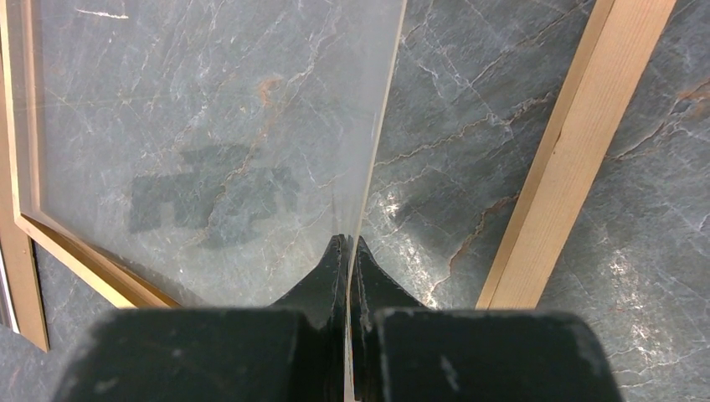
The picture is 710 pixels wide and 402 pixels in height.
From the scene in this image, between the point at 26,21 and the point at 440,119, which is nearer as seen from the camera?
the point at 440,119

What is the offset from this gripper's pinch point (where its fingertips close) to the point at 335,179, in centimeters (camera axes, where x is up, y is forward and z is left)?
(2.8, 3.6, 0.8)

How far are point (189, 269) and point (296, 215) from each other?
0.364 feet

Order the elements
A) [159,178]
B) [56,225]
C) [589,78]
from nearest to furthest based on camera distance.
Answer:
[589,78] < [159,178] < [56,225]

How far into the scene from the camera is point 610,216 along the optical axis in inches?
5.15

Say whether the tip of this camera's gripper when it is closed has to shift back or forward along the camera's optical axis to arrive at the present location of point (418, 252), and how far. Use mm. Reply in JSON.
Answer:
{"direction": "forward", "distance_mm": 21}

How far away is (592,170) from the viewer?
127 mm

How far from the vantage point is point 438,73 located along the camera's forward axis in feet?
0.50

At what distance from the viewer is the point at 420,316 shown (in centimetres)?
3.3

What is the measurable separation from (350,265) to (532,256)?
7.7 cm

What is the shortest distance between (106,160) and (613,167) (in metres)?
0.33

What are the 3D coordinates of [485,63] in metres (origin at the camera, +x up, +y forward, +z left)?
(0.055, 0.143, -0.052)

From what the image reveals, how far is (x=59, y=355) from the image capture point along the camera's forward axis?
403 millimetres

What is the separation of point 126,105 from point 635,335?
325mm

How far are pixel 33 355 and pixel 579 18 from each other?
2.039ft

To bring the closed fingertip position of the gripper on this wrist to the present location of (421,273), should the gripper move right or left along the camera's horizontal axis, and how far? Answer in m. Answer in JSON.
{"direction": "right", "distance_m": 0.034}

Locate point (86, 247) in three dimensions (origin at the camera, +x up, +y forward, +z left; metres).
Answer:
(-0.040, 0.320, 0.238)

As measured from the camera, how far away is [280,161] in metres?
0.20

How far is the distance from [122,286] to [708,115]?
0.35 meters

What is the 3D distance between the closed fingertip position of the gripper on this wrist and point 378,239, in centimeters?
3.3

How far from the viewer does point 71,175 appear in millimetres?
321

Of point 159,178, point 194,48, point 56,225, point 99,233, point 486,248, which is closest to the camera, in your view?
point 486,248

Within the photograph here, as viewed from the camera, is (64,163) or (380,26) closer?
(380,26)

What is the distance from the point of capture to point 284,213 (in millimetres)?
206

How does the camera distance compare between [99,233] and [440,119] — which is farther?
[99,233]

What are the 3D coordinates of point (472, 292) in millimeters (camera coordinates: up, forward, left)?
(-40, 160, -53)

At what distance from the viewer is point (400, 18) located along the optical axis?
15.6 centimetres
